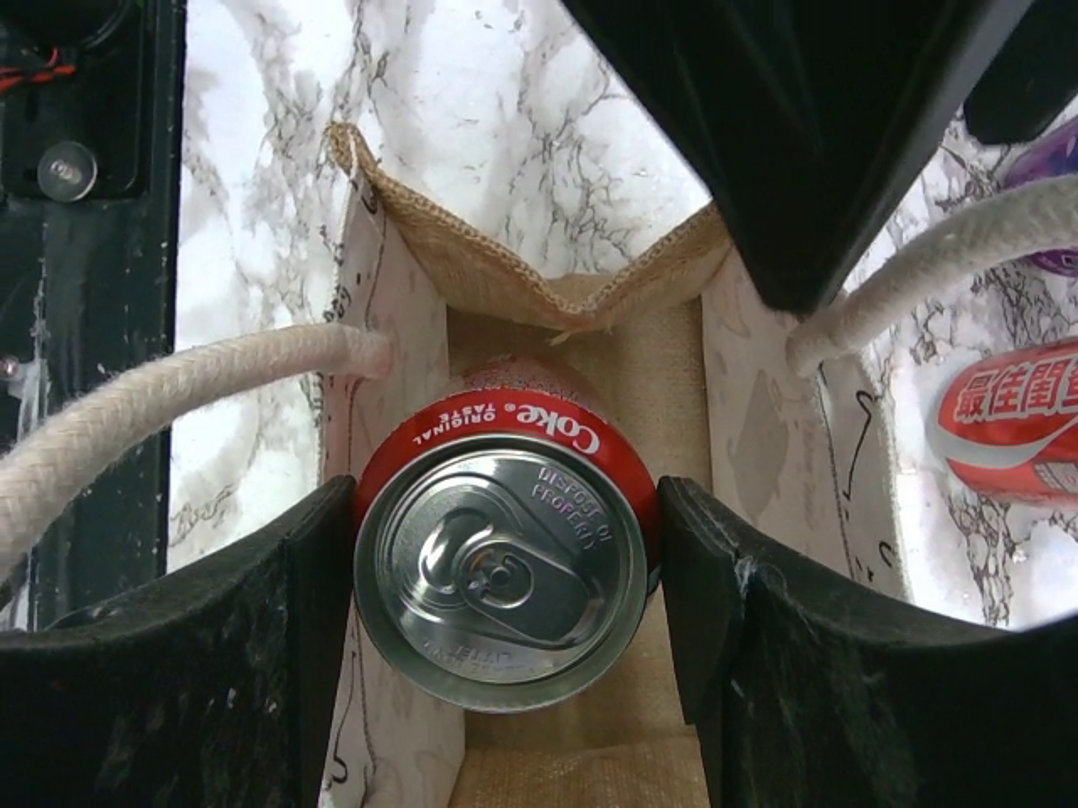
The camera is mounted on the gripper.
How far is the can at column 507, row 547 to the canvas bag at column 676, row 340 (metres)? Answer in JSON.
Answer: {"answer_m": 0.204}
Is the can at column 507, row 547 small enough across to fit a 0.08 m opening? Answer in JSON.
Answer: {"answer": true}
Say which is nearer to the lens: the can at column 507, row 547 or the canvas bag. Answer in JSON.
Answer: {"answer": "can"}
